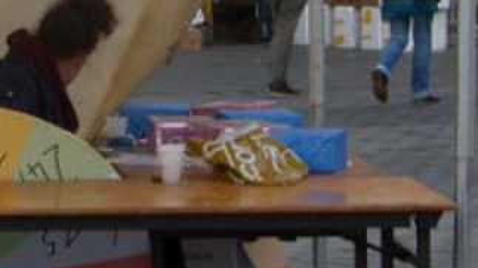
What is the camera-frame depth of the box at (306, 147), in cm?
864.0
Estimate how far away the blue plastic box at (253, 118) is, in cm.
925.0
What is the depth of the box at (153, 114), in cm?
960.0
